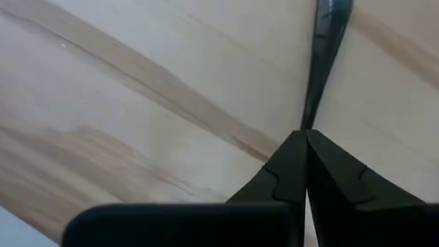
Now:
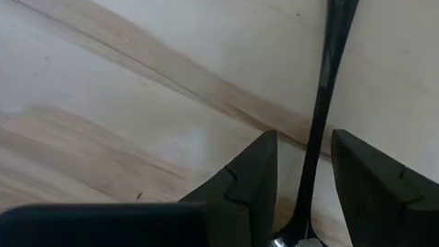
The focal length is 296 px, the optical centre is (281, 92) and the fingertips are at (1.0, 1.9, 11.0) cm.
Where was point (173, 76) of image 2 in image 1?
[189, 109]
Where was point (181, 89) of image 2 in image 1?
[194, 119]
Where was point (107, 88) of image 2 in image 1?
[138, 116]
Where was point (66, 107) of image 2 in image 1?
[104, 129]
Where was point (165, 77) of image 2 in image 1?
[182, 109]
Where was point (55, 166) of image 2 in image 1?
[89, 177]
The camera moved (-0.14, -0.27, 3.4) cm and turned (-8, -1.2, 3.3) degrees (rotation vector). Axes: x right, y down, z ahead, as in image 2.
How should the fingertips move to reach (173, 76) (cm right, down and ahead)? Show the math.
In image 1: (189, 109)
Lens distortion: small
Corrected for the turn = (189, 109) rotated by (8, 1.2, -3.3) degrees = (196, 73)
Disparity in x = 196 − 173 = 23 px
Pixels from centre = 196 − 281 = -85 px
Depth = (focal length × move right − pixels from centre × move ahead) / disparity = (296 × (-0.14) − (-85) × 3.4) / 23 = (-41.44 − (-289)) / 23 = 247.56 / 23 = 10.8 cm
Right of the camera = (x − centre x) × depth / focal length = (173 − 281) × 10.8 / 296 = -3.9 cm
Down from the camera = (y − centre y) × depth / focal length = (76 − 92) × 10.8 / 296 = -0.6 cm
Offset = (right, down, depth) − fingertips = (-3.9, -0.6, 10.8) − (1.0, 1.9, 11.0) = (-4.9, -2.5, -0.2) cm
Between the fingers? no
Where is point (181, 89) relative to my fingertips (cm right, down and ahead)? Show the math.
In image 1: (194, 119)
Lens distortion: small
Corrected for the turn = (194, 119) rotated by (8, 1.2, -3.3) degrees = (202, 82)
Disparity in x = 202 − 181 = 21 px
Pixels from centre = 202 − 281 = -79 px
Depth = (focal length × move right − pixels from centre × move ahead) / disparity = (296 × (-0.14) − (-79) × 3.4) / 21 = (-41.44 − (-268.6)) / 21 = 227.16 / 21 = 10.8 cm
Right of the camera = (x − centre x) × depth / focal length = (181 − 281) × 10.8 / 296 = -3.6 cm
Down from the camera = (y − centre y) × depth / focal length = (89 − 92) × 10.8 / 296 = -0.1 cm
Offset = (right, down, depth) − fingertips = (-3.6, -0.1, 10.8) − (1.0, 1.9, 11.0) = (-4.6, -2.0, -0.2) cm
Between the fingers? no
